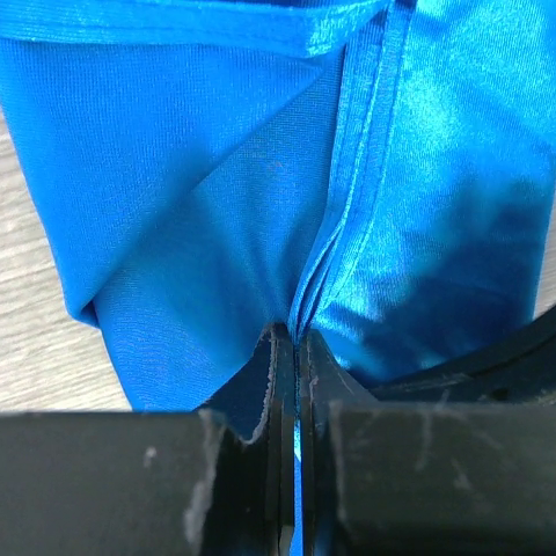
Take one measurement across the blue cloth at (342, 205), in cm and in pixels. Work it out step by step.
Actual span ≈ 16.8 cm
Opposite edges: (35, 205), (550, 205)
Span in pixels = 550 - 35 = 515 px
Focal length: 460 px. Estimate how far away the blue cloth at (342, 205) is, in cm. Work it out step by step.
Depth = focal length · actual span / span in pixels = 460 · 16.8 / 515 = 15.0 cm
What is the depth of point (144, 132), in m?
0.126
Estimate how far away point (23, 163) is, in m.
0.119
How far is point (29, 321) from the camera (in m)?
0.143
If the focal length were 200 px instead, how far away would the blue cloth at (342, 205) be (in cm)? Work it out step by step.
Depth = focal length · actual span / span in pixels = 200 · 16.8 / 515 = 6.5 cm
